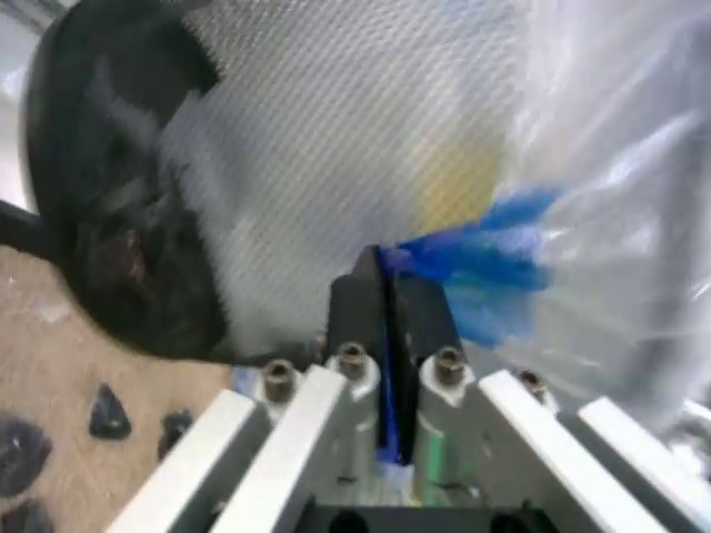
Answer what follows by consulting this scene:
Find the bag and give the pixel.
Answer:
[478, 265]

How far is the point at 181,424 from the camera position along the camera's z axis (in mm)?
564
